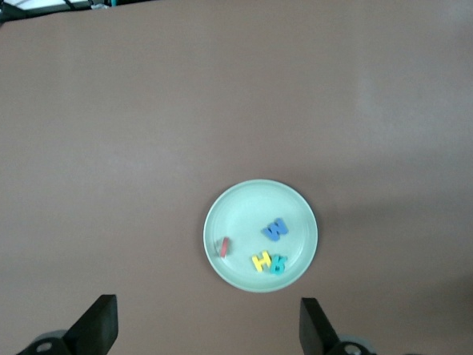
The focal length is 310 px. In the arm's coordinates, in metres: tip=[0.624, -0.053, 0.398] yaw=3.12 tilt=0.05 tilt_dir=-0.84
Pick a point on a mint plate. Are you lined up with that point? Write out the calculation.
Mint plate: at (238, 208)
Spot straight below the gripper: (230, 218)
Offset right in the picture ~ 0.015 m
Offset up in the picture ~ 0.017 m
Picture right, in the arm's axes = (cos(yaw), sin(yaw)) = (cos(3.12), sin(3.12)) = (-1.000, 0.022)
Picture up, in the arm's axes = (-sin(yaw), cos(yaw)) = (-0.022, -1.000)
Move = offset right * picture right + offset up * picture up = 0.015 * (-1.000, 0.022) + 0.017 * (-0.022, -1.000) = (-0.015, -0.017) m
Goal = tip + move = (0.624, -0.053) + (-0.015, -0.017) = (0.609, -0.070) m
Length of the move = sqrt((-0.015)**2 + (-0.017)**2) = 0.023 m
Lined up (within 0.02 m)? 0.023 >= 0.02, so no
